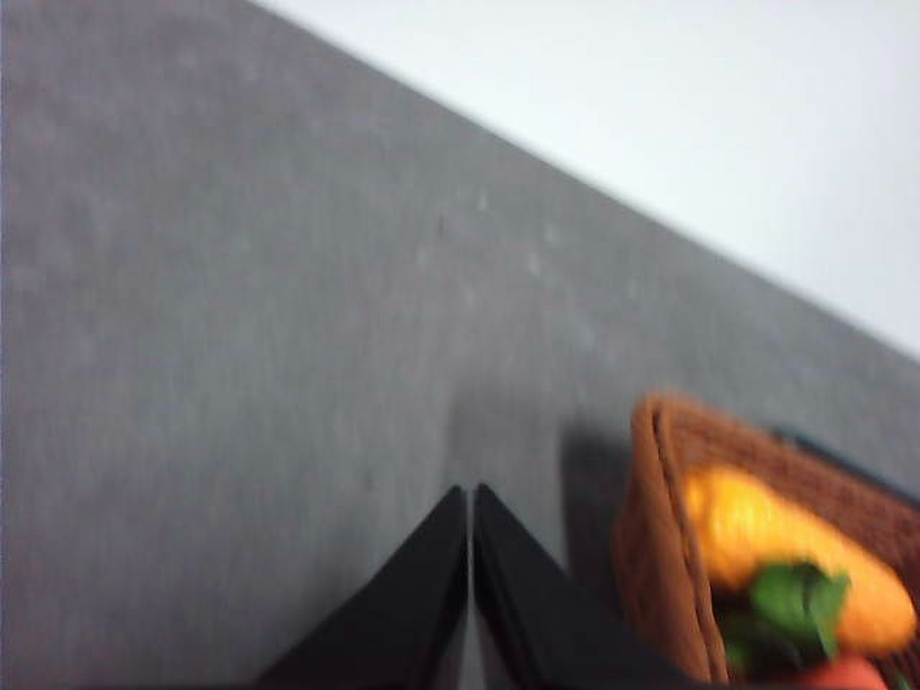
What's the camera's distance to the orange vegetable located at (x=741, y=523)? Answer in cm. 26.6 centimeters
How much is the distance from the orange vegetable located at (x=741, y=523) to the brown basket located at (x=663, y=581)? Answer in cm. 6.8 centimeters
